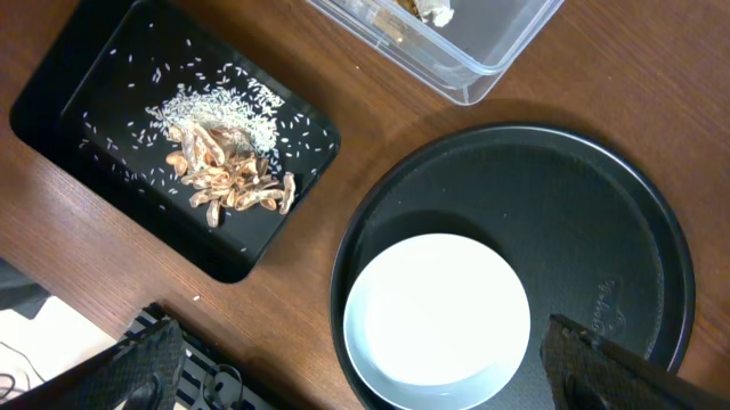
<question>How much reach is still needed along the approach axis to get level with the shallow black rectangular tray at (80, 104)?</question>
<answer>12.4 in or so.</answer>
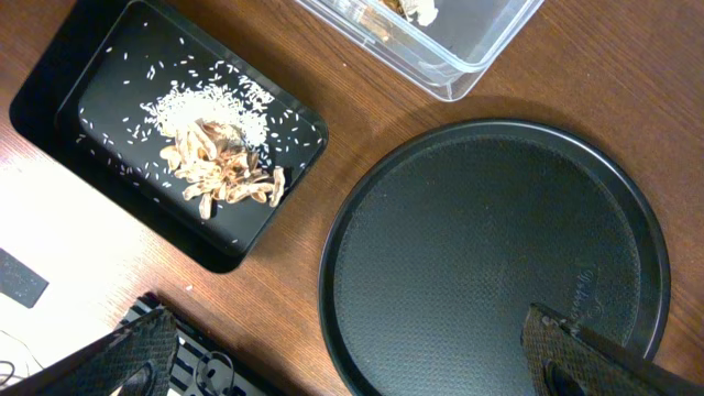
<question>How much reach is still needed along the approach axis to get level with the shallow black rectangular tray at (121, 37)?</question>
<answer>13.3 in or so.</answer>
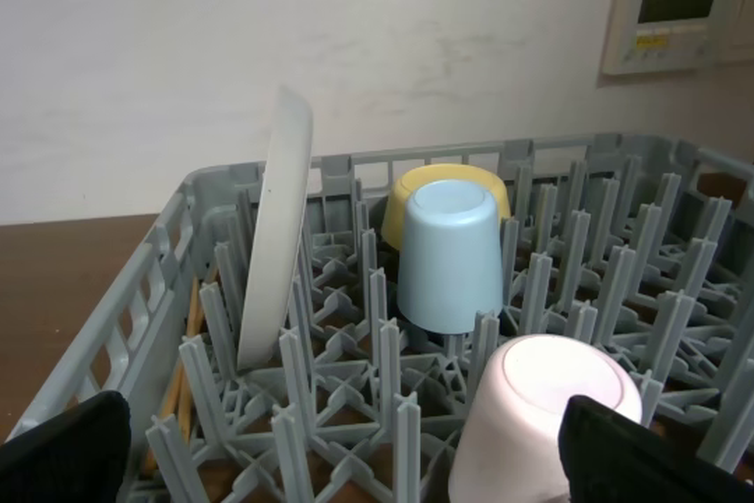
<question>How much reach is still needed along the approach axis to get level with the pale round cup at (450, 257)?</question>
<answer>7.1 in or so.</answer>
